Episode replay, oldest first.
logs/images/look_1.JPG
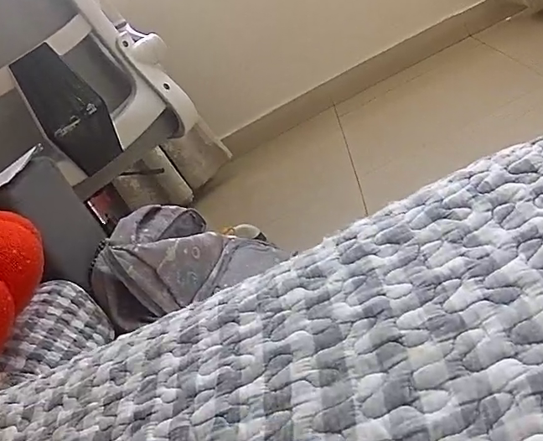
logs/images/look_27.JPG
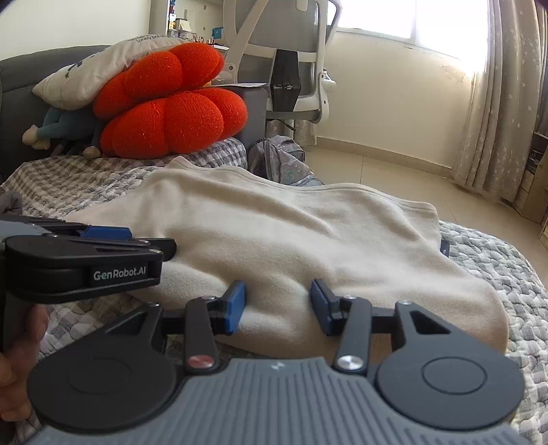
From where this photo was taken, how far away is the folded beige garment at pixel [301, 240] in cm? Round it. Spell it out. Twenty centimetres.
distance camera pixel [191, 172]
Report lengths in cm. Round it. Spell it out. Thirty-two centimetres.
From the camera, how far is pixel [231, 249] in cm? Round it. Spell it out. Eighteen centimetres.
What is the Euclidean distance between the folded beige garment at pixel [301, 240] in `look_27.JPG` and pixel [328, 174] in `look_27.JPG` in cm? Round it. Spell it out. One hundred forty-three centimetres.
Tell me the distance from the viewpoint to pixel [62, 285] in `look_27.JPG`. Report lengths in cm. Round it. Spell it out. Seven centimetres.
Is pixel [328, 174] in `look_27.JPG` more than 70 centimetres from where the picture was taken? Yes.
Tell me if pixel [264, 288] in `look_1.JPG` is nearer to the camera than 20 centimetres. No.
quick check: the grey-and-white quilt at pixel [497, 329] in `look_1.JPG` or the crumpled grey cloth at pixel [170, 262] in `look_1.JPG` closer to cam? The grey-and-white quilt.
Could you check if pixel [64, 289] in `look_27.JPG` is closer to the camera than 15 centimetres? Yes.
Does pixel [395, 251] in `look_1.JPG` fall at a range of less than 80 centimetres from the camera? Yes.
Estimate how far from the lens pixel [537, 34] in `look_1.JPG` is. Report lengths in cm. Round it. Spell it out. One hundred eighty-two centimetres.
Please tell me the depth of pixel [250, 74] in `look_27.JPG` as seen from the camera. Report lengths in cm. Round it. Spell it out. Eighty-five centimetres.
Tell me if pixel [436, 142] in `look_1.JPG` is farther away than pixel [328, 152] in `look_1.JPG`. No.
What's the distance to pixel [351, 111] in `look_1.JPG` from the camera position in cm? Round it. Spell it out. Two hundred twelve centimetres.
